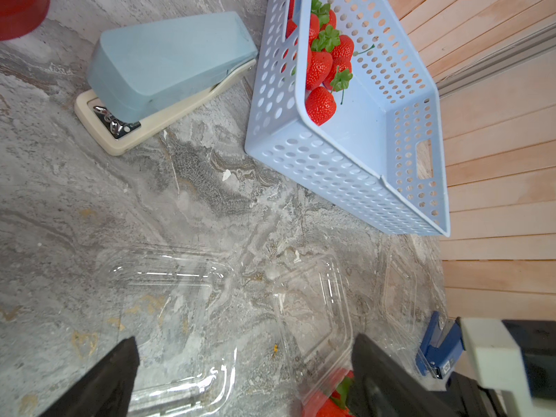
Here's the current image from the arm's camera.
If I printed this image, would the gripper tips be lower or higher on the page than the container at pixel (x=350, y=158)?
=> lower
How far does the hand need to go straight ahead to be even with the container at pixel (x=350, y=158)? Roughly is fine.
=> 5 in
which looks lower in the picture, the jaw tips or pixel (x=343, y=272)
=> the jaw tips
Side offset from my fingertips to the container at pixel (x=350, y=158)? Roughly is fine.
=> 4 in to the right
